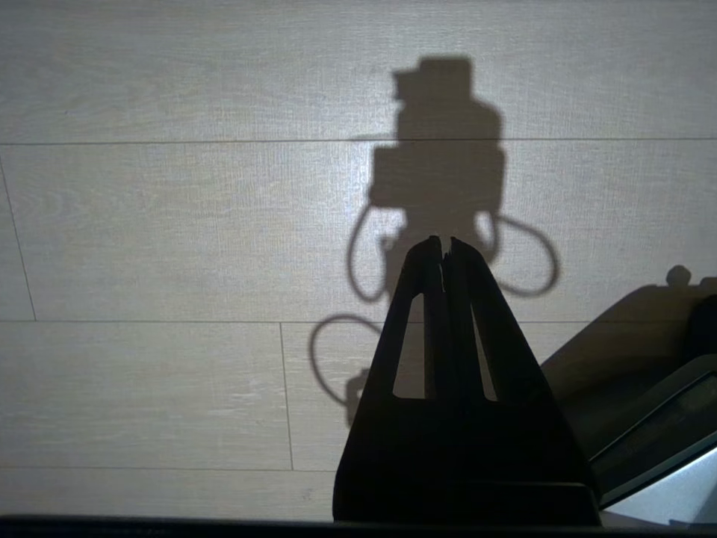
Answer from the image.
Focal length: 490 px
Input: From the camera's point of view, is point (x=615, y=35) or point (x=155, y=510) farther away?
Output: point (x=155, y=510)
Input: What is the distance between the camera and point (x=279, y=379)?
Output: 58 cm
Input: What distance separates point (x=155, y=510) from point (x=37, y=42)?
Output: 56 cm
